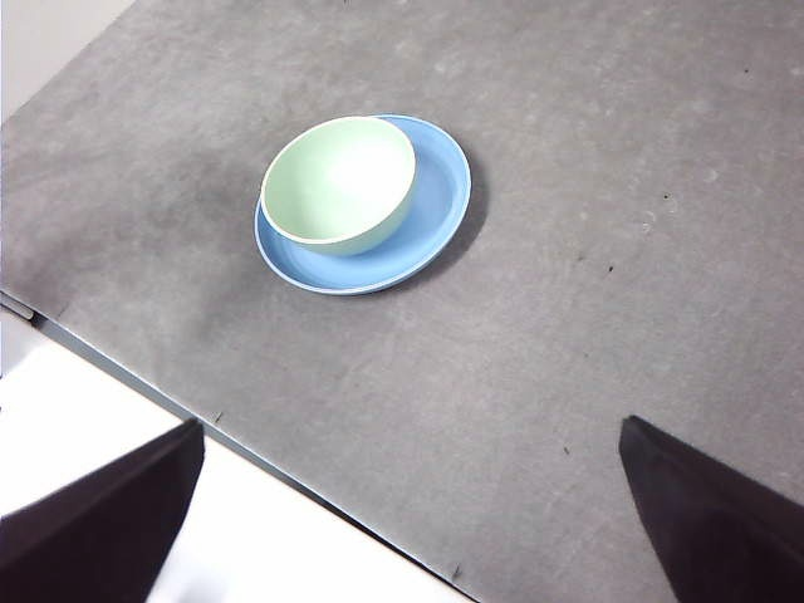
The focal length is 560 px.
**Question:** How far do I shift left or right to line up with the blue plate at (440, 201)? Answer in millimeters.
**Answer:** 25 right

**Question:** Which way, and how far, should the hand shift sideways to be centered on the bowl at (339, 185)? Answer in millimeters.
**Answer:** 68 left

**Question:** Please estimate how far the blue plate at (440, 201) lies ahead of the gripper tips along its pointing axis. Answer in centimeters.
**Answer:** 39.6

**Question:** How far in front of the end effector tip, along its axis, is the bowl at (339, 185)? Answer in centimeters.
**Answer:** 43.1

